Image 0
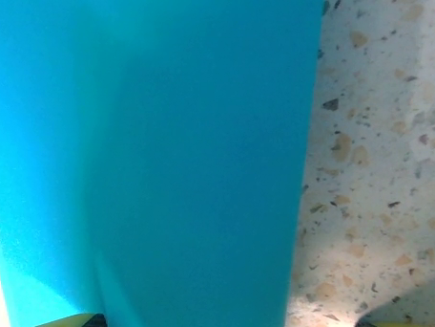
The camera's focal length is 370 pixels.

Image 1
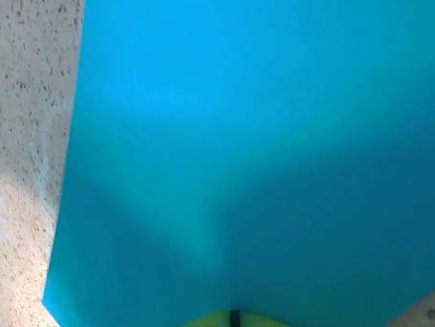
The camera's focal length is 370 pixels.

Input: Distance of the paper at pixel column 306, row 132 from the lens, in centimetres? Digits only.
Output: 7.9
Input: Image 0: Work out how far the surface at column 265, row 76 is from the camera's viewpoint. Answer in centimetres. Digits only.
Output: 7.2
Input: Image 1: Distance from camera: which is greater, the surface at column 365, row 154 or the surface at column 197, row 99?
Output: surface at column 197, row 99
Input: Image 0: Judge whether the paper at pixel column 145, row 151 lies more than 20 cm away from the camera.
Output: No
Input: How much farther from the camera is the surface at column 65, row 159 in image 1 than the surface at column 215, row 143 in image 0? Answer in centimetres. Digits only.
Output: 8.5
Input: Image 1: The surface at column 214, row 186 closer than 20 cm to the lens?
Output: Yes
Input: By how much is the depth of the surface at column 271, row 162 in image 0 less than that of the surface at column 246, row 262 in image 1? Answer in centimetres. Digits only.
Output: 2.0
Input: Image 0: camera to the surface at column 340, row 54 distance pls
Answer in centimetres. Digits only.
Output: 7.0
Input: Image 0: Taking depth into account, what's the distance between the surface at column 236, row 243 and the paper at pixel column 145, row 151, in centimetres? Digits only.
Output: 2.9
